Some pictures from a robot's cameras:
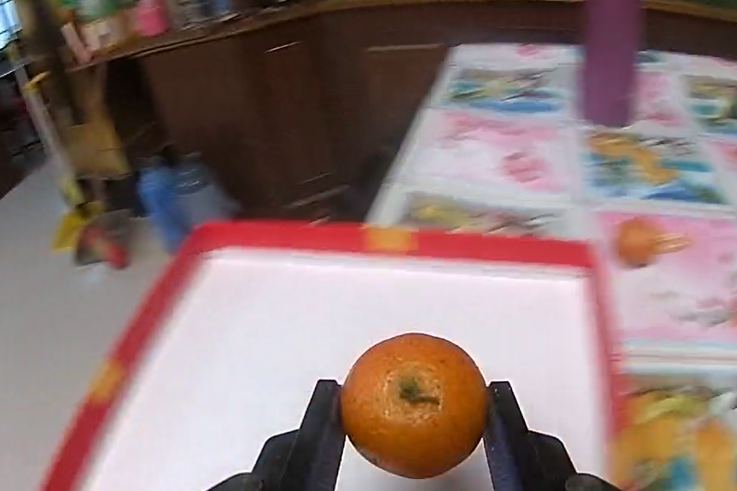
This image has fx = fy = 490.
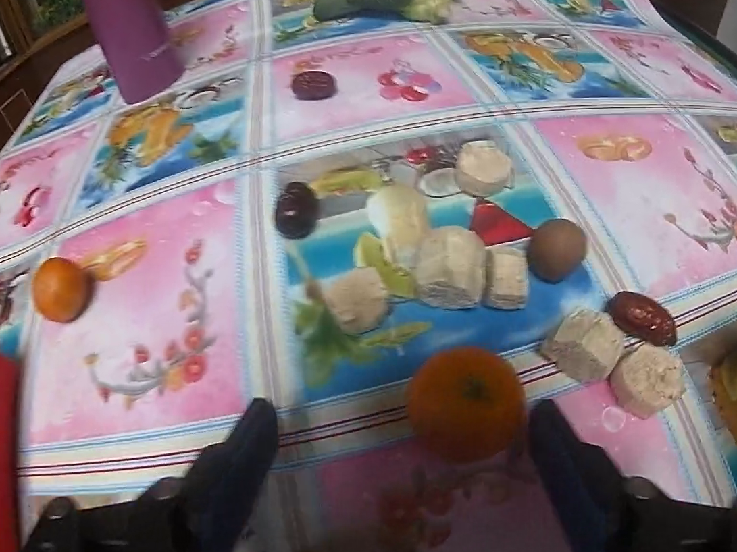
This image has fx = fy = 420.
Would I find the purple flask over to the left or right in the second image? left
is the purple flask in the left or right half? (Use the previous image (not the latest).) right
